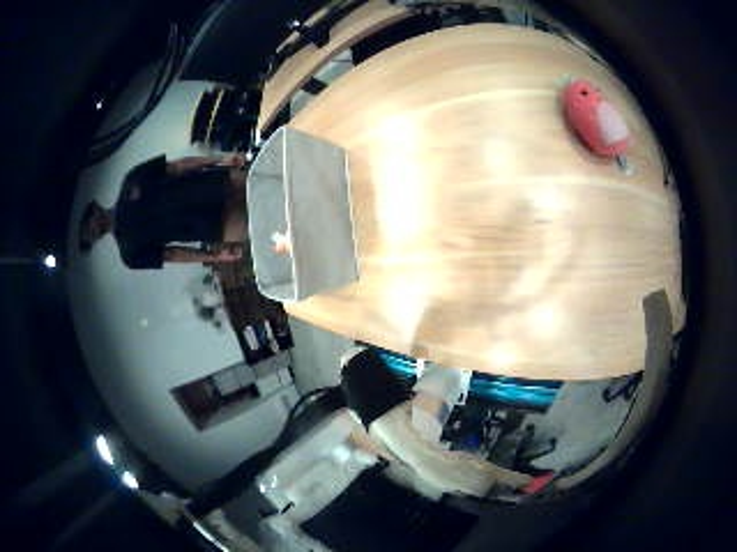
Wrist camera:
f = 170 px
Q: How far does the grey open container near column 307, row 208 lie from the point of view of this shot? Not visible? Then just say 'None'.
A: 0.281 metres, roughly.
